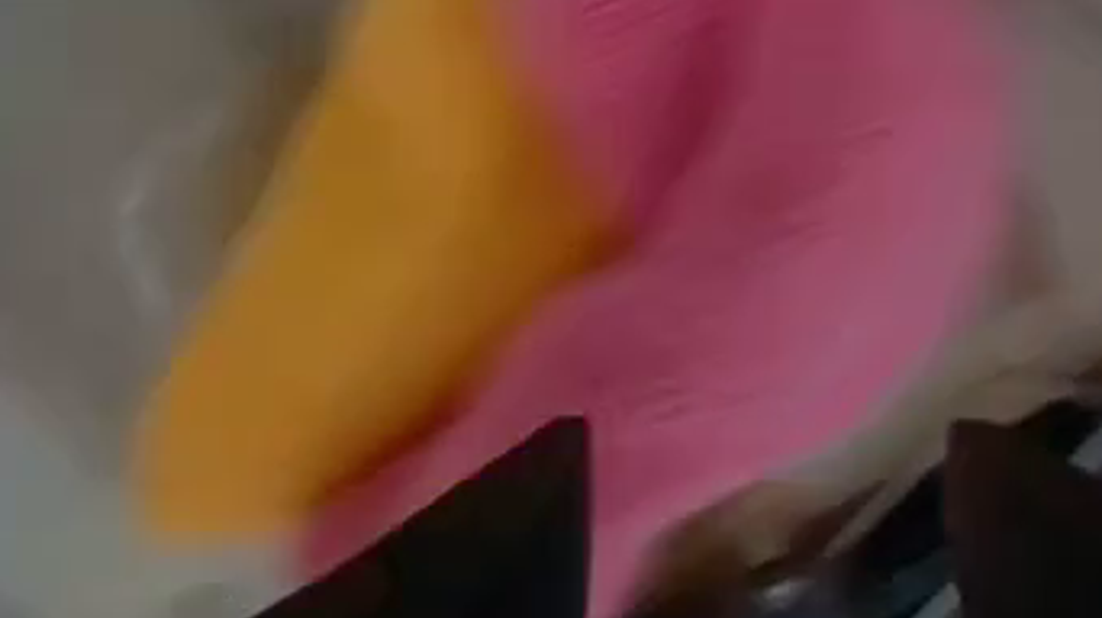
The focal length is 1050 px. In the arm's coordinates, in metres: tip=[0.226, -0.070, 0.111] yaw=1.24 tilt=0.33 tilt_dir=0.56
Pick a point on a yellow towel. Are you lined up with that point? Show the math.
Yellow towel: pixel (423, 220)
Where the gripper would land: (627, 156)
Gap right in the image ~ -0.036 m
Gap up in the image ~ -0.007 m
Image right, in the arm's axes = (cos(yaw), sin(yaw)) = (cos(1.24), sin(1.24)) = (0.325, 0.946)
Image up, in the arm's axes = (-sin(yaw), cos(yaw)) = (-0.946, 0.325)
Move = gap right * image right + gap up * image up = -0.036 * (0.325, 0.946) + (-0.007) * (-0.946, 0.325) = (-0.005, -0.036) m
Goal = tip + move = (0.226, -0.070) + (-0.005, -0.036) = (0.221, -0.106) m
Length of the move = sqrt((-0.005)**2 + (-0.036)**2) = 0.036 m
Lined up (within 0.02 m)? 0.036 >= 0.02, so no
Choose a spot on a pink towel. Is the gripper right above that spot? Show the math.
Pink towel: pixel (755, 43)
Where the gripper would land: (627, 156)
Gap right in the image ~ 0.022 m
Gap up in the image ~ 0.019 m
Image right, in the arm's axes = (cos(yaw), sin(yaw)) = (cos(1.24), sin(1.24)) = (0.325, 0.946)
Image up, in the arm's axes = (-sin(yaw), cos(yaw)) = (-0.946, 0.325)
Move = gap right * image right + gap up * image up = 0.022 * (0.325, 0.946) + 0.019 * (-0.946, 0.325) = (-0.011, 0.027) m
Goal = tip + move = (0.226, -0.070) + (-0.011, 0.027) = (0.215, -0.043) m
Length of the move = sqrt((-0.011)**2 + 0.027**2) = 0.029 m
Lined up (within 0.02 m)? 0.029 >= 0.02, so no
